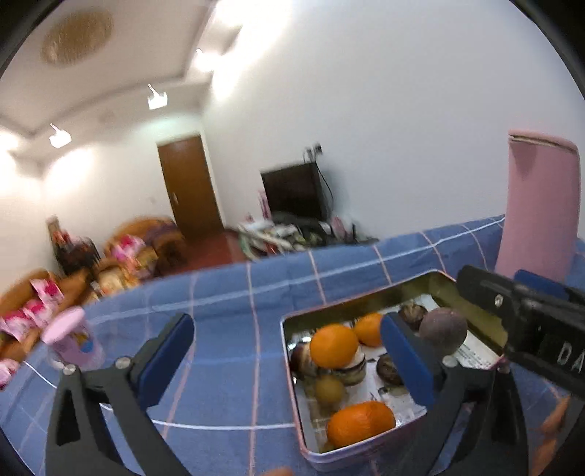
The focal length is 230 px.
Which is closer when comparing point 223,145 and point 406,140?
point 406,140

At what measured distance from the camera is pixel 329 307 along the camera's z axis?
24.1cm

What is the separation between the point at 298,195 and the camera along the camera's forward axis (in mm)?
1615

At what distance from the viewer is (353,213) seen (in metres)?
1.43

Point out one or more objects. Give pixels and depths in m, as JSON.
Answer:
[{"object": "small yellow-green fruit", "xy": [329, 389], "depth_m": 0.161}, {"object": "blue checked cloth", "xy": [227, 293], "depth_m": 0.303}]

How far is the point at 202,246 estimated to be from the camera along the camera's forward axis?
3.91 meters

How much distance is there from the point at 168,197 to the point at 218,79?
232.7 cm

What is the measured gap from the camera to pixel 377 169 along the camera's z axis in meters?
1.16

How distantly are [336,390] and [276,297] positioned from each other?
15.3cm

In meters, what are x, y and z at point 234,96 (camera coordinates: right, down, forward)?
(-0.597, -1.800, 2.133)

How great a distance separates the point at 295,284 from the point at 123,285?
6.130ft

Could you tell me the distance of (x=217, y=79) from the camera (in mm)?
2335

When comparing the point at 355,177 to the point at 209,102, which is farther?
the point at 209,102

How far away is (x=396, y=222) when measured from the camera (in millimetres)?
1173

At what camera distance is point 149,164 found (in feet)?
11.12

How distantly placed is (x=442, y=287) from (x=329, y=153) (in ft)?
4.54

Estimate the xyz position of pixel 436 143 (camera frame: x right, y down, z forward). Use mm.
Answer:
(714, -506, 797)

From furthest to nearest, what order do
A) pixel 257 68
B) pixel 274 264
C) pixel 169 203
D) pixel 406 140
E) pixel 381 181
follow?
1. pixel 169 203
2. pixel 257 68
3. pixel 381 181
4. pixel 406 140
5. pixel 274 264
